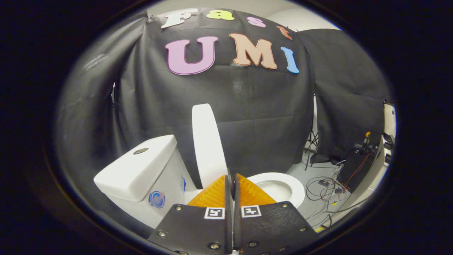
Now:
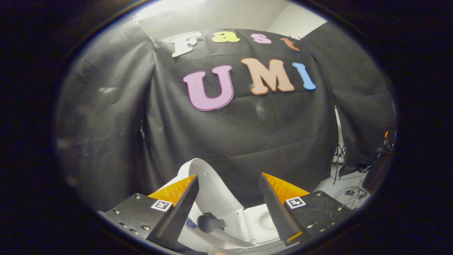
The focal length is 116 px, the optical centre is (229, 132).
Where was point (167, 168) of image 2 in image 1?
[133, 133]
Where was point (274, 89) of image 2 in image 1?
[256, 63]
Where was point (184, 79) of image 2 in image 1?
[166, 46]
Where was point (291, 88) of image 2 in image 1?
[274, 66]
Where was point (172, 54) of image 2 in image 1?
[162, 26]
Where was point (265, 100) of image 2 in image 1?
[245, 72]
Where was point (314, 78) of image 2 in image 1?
[299, 64]
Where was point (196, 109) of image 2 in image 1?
[172, 73]
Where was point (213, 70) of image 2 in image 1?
[198, 39]
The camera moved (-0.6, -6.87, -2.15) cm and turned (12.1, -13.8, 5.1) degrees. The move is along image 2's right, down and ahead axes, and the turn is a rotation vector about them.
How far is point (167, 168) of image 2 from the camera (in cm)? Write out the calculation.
In image 1: (133, 133)
Lens distortion: too large to triangulate
Estimated depth ≈ 52.7 cm
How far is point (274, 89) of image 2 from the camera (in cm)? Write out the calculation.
In image 1: (256, 63)
Lens distortion: too large to triangulate
Estimated depth ≈ 64.8 cm
